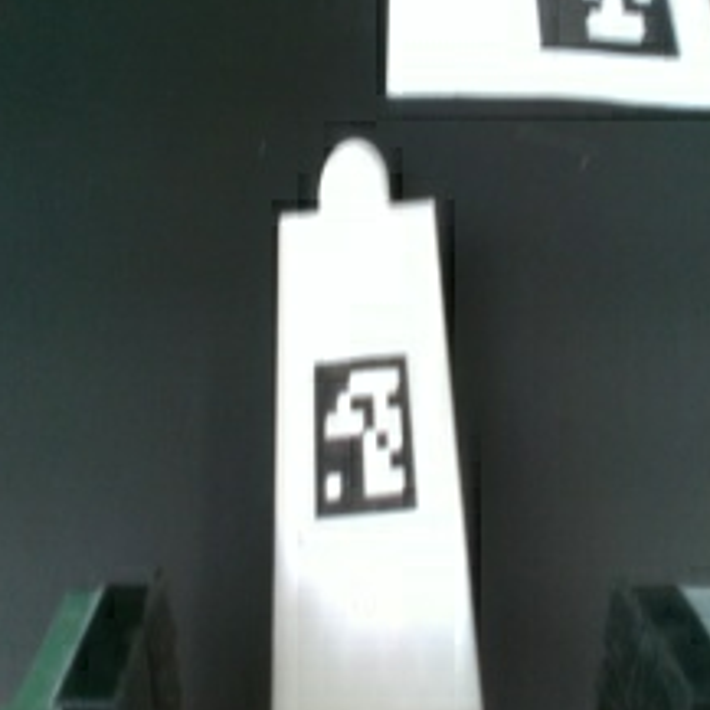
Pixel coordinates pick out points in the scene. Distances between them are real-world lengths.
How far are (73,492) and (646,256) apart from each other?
0.17m

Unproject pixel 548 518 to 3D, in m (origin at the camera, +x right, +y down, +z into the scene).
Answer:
(0.050, 0.024, 0.133)

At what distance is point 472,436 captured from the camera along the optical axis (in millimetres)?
140

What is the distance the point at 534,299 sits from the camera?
15.2 cm

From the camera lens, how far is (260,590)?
0.425 ft

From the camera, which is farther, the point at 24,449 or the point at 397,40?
the point at 397,40

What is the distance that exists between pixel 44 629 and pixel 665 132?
0.20 m

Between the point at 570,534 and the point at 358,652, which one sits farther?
the point at 570,534

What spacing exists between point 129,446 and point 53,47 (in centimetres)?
10.3

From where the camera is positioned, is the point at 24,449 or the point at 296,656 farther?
the point at 24,449

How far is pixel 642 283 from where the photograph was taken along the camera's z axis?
15.3 centimetres

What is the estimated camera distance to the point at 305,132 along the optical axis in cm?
17.4

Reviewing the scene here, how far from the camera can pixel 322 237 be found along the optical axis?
0.391 ft

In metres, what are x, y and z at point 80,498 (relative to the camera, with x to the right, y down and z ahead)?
(-0.073, 0.022, 0.138)

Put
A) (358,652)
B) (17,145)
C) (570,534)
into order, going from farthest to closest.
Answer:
(17,145) → (570,534) → (358,652)

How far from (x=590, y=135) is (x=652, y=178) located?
0.02 meters

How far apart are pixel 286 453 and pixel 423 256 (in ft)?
0.13

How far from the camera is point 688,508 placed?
133 millimetres

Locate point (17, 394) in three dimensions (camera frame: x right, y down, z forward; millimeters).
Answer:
(-96, 6, 148)

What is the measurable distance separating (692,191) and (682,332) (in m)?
0.03

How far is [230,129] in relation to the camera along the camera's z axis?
0.575ft

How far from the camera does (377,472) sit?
3.96 inches

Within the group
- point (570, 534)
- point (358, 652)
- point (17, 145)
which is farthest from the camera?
point (17, 145)
